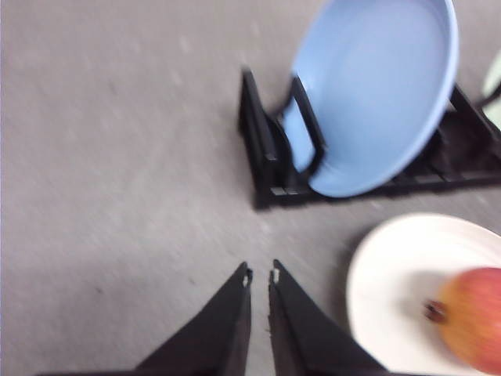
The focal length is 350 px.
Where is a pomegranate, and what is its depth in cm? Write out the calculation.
Pixel: (473, 319)
Edge pixels: (463, 272), (463, 360)
Span in the image = 360 − 272 = 88 px
Actual span ≈ 6.5 cm
Distance from the camera = focal length × actual span / span in the image = 350 × 6.5 / 88 = 25.9 cm
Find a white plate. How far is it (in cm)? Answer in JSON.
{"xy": [391, 270], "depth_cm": 33.1}
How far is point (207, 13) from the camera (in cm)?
57.5
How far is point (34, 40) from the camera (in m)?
0.47
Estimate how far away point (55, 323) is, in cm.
27.0
